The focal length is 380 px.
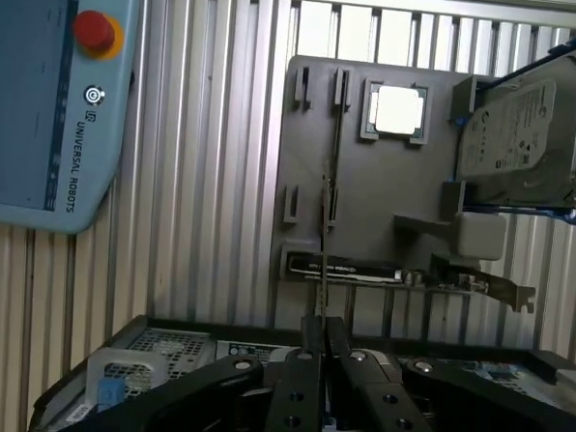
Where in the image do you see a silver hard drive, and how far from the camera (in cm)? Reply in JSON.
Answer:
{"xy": [513, 130], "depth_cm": 28.6}

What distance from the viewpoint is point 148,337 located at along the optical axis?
349 millimetres

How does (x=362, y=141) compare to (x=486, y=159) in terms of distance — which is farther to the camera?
(x=362, y=141)

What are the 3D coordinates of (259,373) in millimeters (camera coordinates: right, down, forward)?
(-8, 43, 102)

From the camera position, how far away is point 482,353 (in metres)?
0.369

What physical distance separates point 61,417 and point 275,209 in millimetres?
231

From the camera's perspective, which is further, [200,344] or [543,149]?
[200,344]

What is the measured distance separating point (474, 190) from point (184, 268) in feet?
0.914

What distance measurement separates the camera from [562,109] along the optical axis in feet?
0.787

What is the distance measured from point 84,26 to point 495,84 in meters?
0.339

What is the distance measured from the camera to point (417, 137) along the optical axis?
1.180 feet

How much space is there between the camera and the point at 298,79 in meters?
0.349

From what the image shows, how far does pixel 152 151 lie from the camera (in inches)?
14.53

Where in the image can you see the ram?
[324,246]

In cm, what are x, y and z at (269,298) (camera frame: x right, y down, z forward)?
(-1.9, 8.2, 37.8)

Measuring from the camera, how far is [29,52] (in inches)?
12.97

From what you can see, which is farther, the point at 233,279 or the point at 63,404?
the point at 233,279

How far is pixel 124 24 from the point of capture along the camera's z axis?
0.324 meters

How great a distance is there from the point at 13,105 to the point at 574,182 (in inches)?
17.12

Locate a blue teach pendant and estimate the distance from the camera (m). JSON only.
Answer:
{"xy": [39, 100], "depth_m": 0.331}
